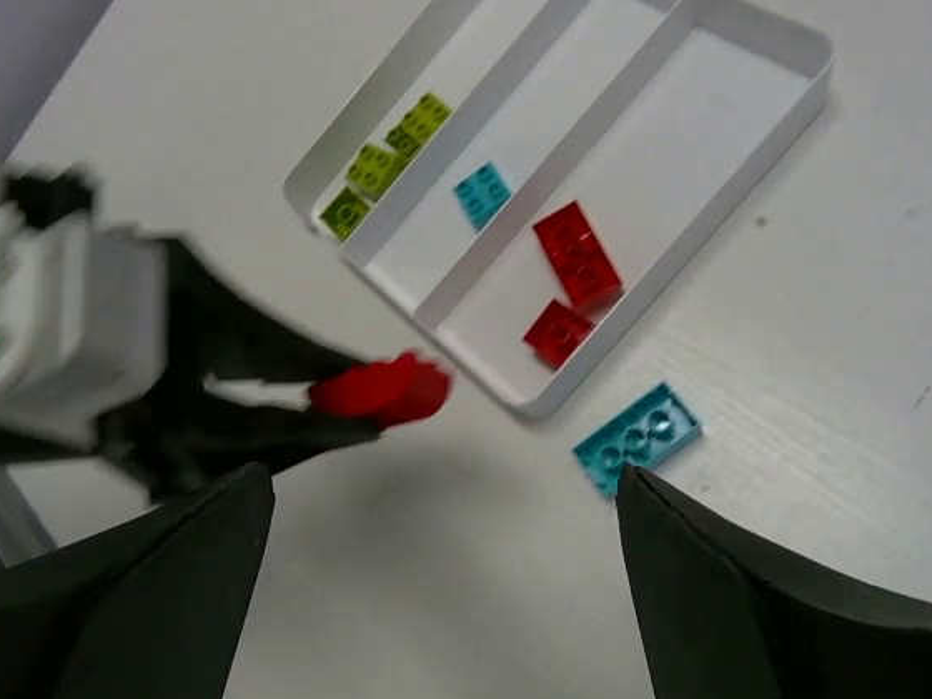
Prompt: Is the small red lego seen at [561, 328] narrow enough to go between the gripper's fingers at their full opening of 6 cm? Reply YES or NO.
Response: YES.

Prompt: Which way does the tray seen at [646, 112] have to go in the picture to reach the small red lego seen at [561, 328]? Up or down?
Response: down

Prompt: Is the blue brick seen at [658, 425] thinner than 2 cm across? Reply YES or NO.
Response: NO.

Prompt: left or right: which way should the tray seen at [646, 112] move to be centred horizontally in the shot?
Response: left

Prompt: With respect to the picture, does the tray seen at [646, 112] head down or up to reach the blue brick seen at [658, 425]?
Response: down

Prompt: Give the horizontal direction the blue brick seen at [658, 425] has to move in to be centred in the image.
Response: left

